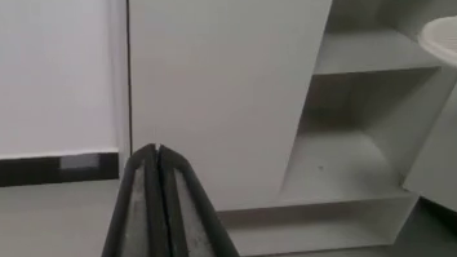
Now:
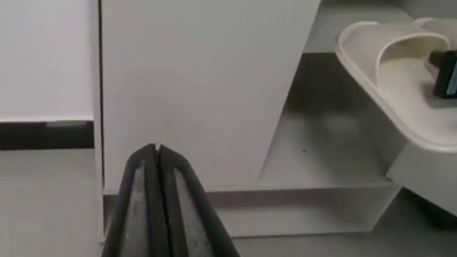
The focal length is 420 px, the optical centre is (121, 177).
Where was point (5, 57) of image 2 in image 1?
[33, 96]
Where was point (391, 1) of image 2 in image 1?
[390, 25]
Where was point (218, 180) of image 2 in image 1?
[239, 197]
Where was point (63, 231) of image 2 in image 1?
out of view
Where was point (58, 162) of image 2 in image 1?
[84, 192]
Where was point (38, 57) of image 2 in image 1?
[63, 94]
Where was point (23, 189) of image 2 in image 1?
[53, 219]
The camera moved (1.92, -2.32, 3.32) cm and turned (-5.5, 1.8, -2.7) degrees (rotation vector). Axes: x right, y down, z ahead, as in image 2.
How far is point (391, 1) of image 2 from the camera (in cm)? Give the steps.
Match in image 1: (390, 25)
Lens distortion: too large to triangulate
Estimated depth ≈ 57.4 cm
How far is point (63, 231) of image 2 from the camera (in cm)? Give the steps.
Match in image 1: out of view, so can't triangulate
Estimated depth ≈ 65.9 cm
